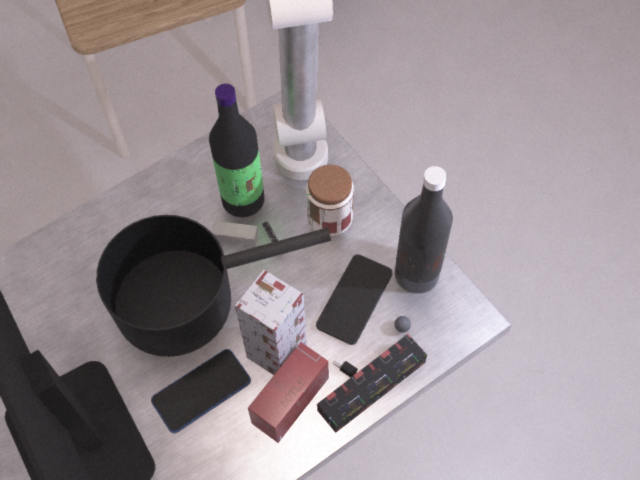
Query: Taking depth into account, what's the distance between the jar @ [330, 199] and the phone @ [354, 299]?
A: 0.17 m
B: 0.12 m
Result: A
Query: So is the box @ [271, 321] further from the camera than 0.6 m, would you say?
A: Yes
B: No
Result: A
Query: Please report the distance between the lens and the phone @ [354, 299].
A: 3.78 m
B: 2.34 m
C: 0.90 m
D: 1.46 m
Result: D
